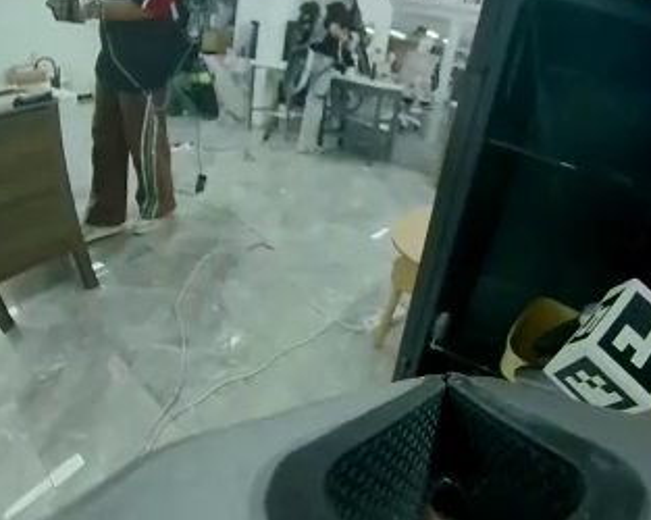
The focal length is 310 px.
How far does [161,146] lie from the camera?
1665 mm

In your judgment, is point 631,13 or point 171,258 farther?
point 171,258

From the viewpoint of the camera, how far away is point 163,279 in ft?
4.555

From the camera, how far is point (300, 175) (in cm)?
252.4

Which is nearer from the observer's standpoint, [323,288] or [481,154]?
[481,154]

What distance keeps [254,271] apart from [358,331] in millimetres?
563

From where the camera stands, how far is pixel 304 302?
4.454 ft

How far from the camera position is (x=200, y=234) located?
5.589 feet

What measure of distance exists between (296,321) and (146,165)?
1186 mm

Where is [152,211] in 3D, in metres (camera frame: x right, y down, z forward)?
(-0.974, -0.248, 1.773)

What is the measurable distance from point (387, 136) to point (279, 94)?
4.916 ft

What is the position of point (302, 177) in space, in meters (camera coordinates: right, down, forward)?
(-0.194, -0.637, 2.486)

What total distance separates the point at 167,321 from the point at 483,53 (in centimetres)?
129.8

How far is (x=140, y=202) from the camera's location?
5.715ft

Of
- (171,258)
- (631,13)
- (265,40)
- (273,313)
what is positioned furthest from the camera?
(265,40)

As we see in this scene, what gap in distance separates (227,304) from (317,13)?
2.390 metres

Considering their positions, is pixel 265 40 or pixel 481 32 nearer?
pixel 481 32

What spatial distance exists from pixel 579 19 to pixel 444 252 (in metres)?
0.277

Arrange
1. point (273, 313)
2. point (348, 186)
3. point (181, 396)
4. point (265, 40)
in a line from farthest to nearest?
point (265, 40)
point (348, 186)
point (273, 313)
point (181, 396)

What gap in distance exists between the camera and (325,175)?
2572 mm

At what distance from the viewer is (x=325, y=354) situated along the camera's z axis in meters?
1.149

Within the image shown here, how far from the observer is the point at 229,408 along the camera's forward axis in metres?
0.966

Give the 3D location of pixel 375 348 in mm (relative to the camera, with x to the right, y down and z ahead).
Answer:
(176, 335, 1175)
